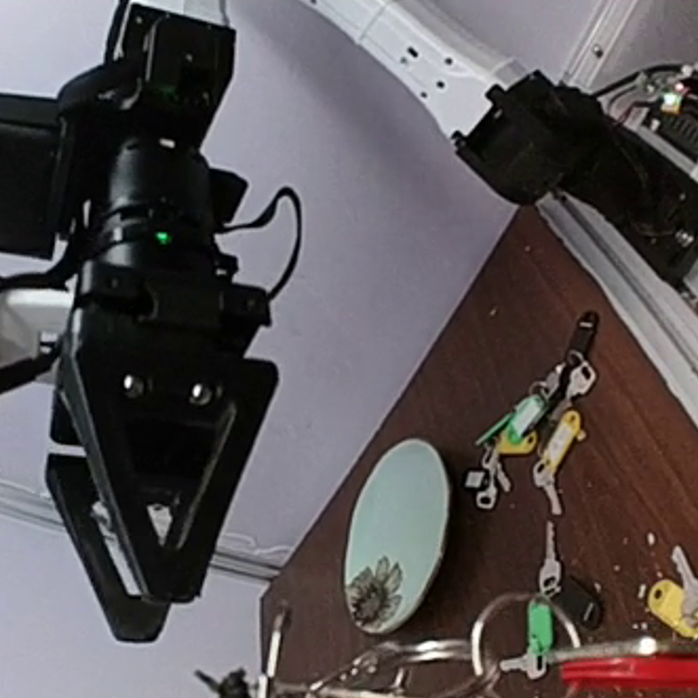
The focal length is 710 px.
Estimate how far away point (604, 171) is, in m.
0.445
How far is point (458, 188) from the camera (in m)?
0.694
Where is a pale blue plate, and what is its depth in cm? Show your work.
Pixel: (399, 519)
Endpoints: (379, 632), (415, 440)
Apparent span = √((415 − 379)² + (632 − 440)²) = 195 px
Actual span ≈ 19.4 cm
Depth = focal length × actual span ÷ apparent span = 710 × 19.4 ÷ 195 = 70.6 cm
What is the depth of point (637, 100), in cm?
50.7
